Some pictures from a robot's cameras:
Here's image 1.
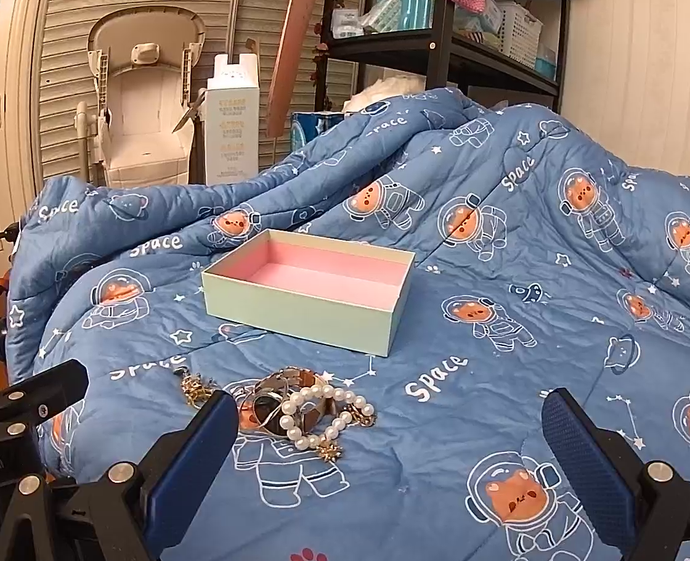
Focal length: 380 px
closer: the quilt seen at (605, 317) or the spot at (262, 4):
The quilt seen at (605, 317)
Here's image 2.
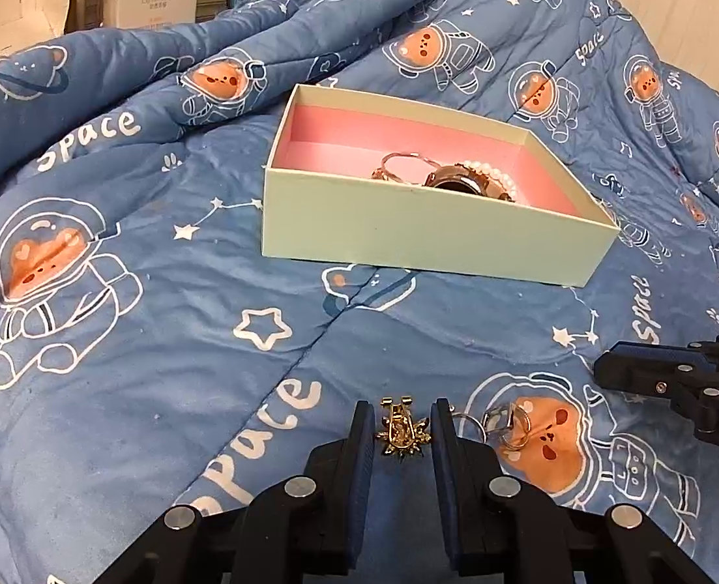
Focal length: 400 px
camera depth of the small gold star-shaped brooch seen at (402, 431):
11.7 centimeters
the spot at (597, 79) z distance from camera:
38.8 centimeters
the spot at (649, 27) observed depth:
84.4 centimeters
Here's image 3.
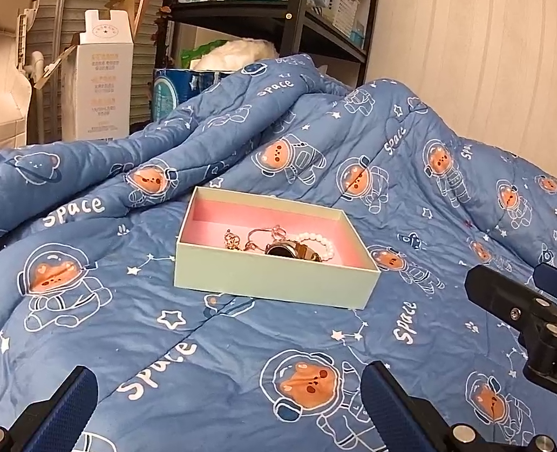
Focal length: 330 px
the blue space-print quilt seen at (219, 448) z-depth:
15.8 centimeters
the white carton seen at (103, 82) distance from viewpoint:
54.0 centimeters
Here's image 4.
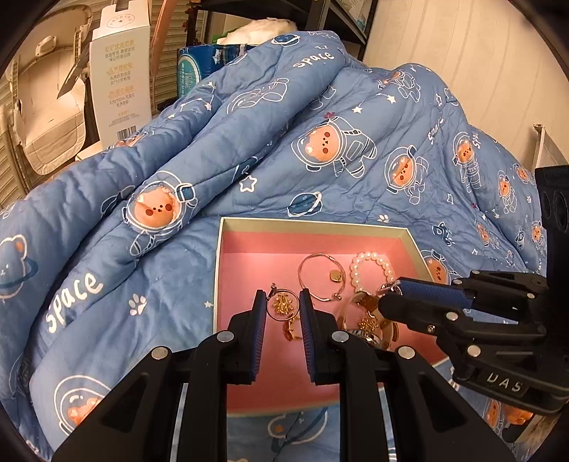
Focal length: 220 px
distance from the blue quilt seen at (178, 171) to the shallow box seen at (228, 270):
10.6 centimeters
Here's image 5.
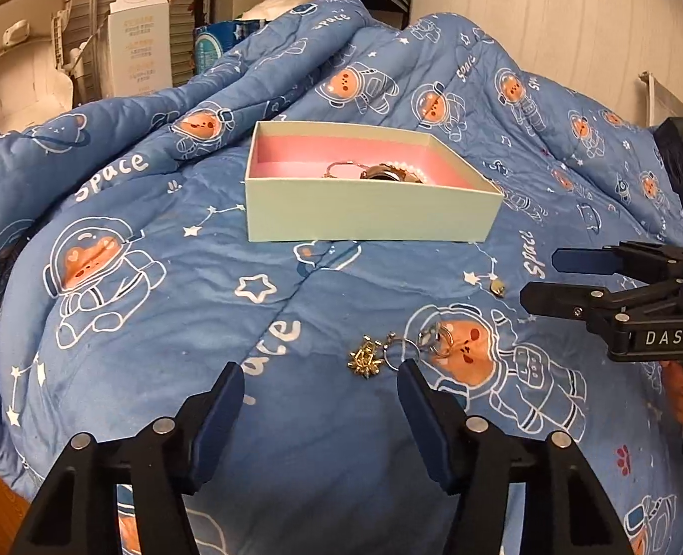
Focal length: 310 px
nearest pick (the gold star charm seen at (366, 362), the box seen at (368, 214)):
The gold star charm
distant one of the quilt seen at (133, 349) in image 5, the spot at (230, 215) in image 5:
The spot at (230, 215) in image 5
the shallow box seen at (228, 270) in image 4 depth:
19.9 centimeters
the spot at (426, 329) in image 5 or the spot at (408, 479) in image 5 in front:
The spot at (408, 479) in image 5
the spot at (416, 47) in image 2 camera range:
33.4 centimeters
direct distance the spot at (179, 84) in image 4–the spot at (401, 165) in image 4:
48.5 centimeters
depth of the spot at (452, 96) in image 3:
126.3 centimeters
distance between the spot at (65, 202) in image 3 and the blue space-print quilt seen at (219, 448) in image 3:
31.7 centimeters
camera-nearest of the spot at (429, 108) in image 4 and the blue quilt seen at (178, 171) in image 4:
The blue quilt seen at (178, 171) in image 4
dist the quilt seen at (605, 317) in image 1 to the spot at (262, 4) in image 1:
180.9 centimeters
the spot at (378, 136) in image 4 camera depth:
24.4 centimeters
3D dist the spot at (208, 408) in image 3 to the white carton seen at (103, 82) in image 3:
61.4 centimeters
